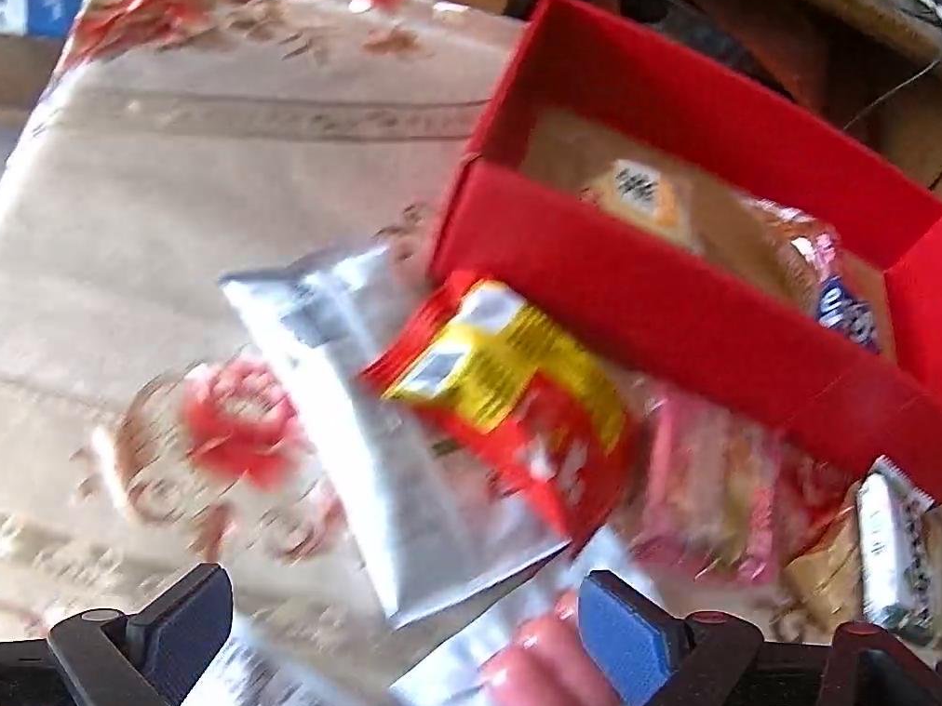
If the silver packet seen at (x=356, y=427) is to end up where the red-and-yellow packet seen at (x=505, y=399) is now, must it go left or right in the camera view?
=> right
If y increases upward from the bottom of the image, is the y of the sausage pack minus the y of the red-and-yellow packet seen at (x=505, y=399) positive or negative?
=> negative
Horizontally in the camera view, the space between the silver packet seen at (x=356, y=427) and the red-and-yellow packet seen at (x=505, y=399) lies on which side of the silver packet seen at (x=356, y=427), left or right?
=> right
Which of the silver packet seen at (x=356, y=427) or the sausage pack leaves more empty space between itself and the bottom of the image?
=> the silver packet
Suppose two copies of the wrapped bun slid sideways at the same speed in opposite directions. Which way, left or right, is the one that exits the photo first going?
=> right
